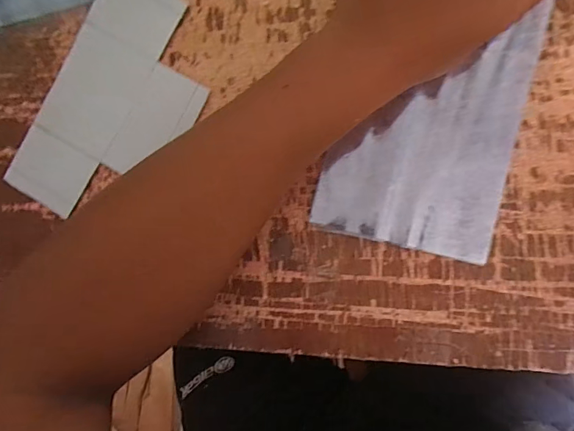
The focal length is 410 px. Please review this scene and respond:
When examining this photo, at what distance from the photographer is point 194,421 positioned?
18.49 inches

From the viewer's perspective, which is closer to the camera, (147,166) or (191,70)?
(147,166)

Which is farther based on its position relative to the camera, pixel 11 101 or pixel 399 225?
pixel 11 101

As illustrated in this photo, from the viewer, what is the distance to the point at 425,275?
0.249 meters

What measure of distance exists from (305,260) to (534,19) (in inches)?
7.65

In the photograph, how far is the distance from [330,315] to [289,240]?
0.053 m

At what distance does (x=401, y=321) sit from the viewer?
0.249 m

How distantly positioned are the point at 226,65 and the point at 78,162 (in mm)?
119

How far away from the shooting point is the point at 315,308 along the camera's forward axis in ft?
0.845

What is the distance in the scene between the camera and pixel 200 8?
0.915ft

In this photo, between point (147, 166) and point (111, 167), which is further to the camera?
point (111, 167)

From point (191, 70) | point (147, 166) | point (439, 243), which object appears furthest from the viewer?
point (191, 70)

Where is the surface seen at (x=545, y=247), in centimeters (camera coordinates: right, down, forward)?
(15.1, 1.9, 23.9)

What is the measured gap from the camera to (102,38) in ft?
0.922

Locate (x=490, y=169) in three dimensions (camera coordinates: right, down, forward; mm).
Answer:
(120, -27, 241)

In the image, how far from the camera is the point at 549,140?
24.2 cm

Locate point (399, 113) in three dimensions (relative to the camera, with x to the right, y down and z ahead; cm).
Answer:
(6.9, -6.3, 25.0)

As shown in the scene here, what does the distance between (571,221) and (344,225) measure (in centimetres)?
13.0

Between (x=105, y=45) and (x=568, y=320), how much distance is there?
33.9 centimetres

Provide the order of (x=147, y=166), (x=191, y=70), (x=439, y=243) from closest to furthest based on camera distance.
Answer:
1. (x=147, y=166)
2. (x=439, y=243)
3. (x=191, y=70)

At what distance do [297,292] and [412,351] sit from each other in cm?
7.6

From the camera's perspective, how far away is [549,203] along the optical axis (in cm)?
24.0

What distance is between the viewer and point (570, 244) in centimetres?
23.7
